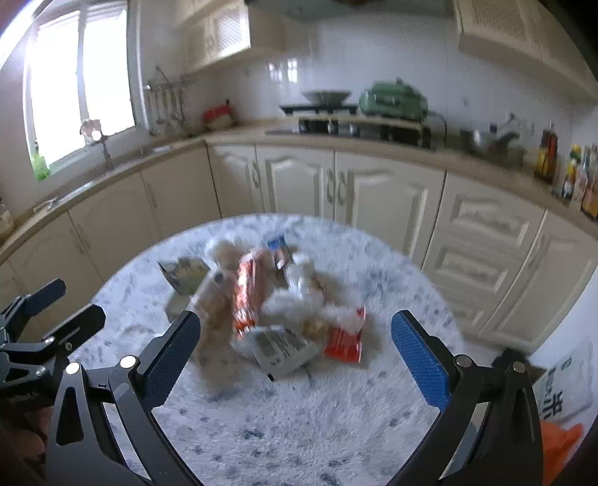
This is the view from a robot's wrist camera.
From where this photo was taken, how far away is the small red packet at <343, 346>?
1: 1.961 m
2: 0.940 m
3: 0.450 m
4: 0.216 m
4
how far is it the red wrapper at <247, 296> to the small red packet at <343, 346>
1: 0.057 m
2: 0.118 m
2
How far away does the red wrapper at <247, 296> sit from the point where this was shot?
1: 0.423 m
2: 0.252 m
2
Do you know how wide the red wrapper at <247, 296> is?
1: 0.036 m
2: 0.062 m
1
